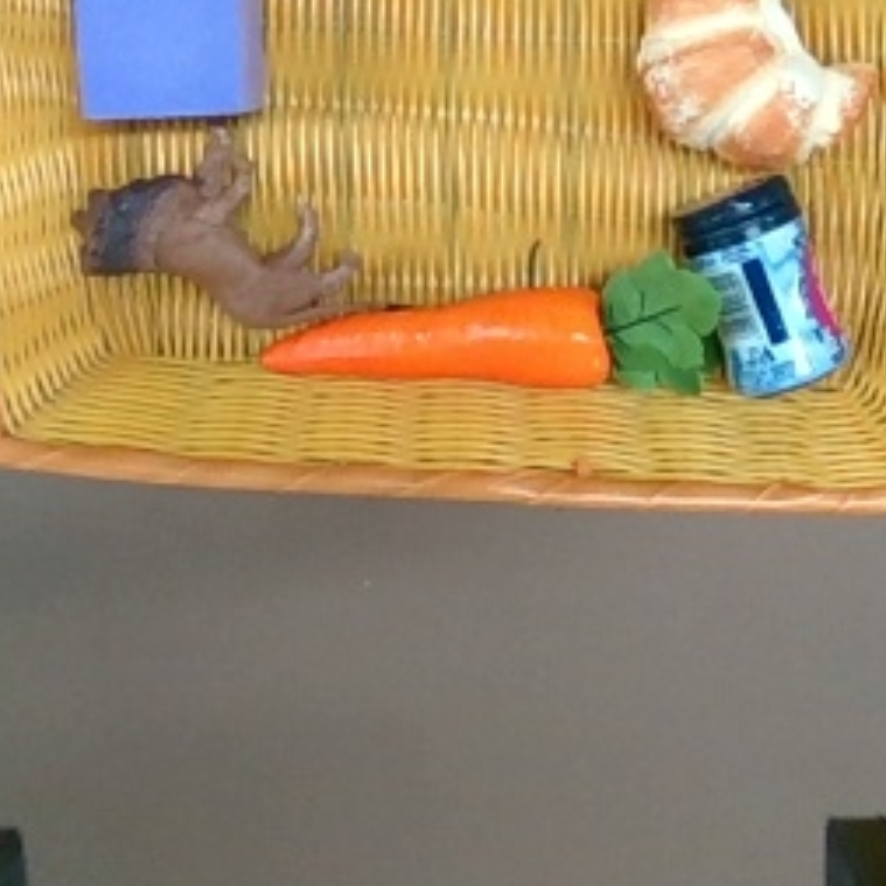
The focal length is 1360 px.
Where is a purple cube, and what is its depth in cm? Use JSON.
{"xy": [169, 26], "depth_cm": 48.9}
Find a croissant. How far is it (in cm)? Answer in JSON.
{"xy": [737, 89], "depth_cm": 50.9}
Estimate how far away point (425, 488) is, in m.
0.52
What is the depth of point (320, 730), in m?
0.59
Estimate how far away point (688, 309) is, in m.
0.52
